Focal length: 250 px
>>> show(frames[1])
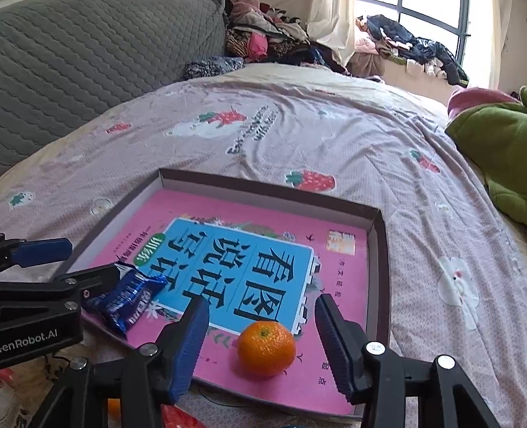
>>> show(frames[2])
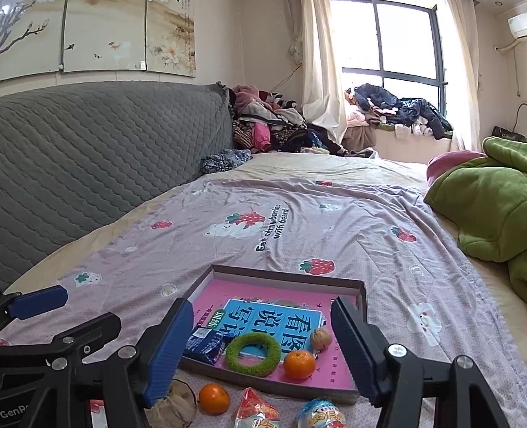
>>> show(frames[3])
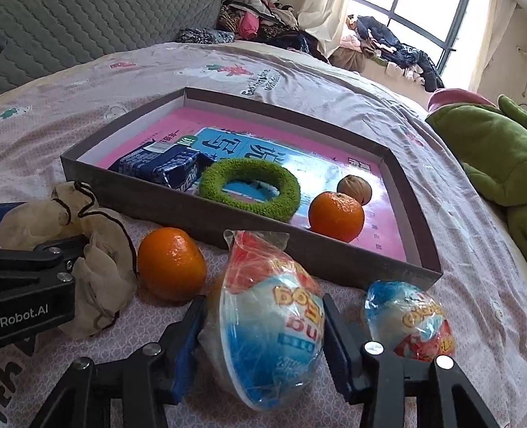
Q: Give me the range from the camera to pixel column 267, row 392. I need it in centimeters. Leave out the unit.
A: 6.9
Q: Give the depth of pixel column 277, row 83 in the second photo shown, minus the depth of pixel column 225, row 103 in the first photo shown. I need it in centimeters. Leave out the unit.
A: 189.2
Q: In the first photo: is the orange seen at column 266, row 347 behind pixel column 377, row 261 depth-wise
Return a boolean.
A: false
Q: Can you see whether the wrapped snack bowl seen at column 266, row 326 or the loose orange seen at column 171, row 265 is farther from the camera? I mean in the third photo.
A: loose orange
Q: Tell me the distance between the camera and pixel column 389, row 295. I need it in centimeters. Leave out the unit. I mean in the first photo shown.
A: 17.6
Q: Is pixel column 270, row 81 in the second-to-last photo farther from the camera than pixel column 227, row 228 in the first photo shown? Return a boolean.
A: true
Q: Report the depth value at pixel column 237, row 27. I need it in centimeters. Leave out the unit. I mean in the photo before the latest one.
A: 230.4
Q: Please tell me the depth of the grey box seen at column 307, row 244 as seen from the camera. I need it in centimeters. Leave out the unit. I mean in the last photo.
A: 14.2
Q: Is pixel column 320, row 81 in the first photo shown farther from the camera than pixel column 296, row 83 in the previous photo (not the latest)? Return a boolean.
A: false
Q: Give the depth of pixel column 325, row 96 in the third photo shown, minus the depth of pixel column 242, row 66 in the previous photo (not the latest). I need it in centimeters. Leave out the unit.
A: -199.8
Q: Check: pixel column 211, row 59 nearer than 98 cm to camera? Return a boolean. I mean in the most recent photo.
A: true
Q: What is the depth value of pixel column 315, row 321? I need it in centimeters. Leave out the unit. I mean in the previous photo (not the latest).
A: 36.4
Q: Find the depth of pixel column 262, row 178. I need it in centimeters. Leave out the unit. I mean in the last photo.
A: 20.2
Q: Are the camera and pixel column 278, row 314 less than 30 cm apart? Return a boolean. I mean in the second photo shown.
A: false
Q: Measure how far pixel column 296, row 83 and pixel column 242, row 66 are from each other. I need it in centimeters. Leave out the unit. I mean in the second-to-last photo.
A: 65.8
